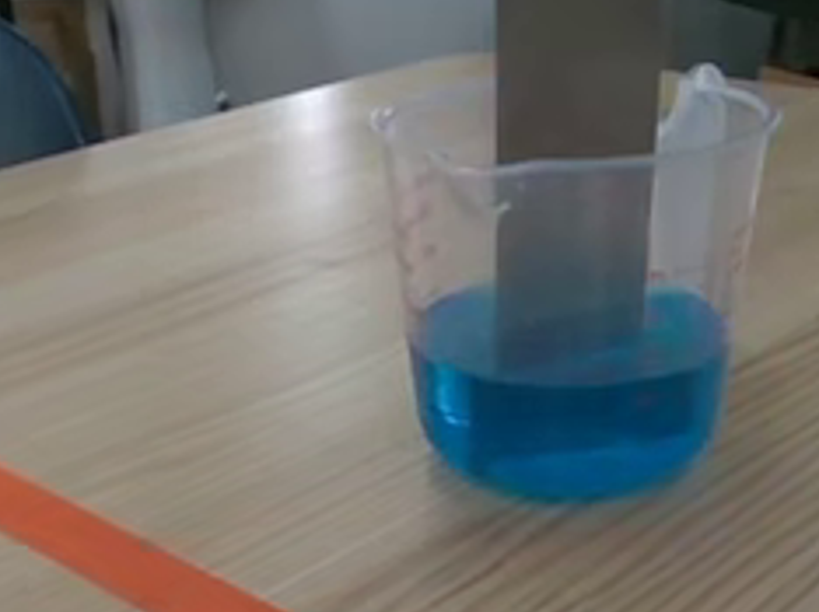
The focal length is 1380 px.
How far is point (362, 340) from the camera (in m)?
0.441
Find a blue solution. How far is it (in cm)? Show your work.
Pixel: (610, 421)
Edge pixels: (417, 391), (718, 397)
Size in the image = sqrt((718 - 417)^2 + (397 - 391)^2) = 301 px
Physical size ≈ 7.3 cm
Depth = focal length * physical size / size in the image = 1380 * 7.3 / 301 = 33.5 cm
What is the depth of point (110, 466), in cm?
36.7
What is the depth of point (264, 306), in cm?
47.6
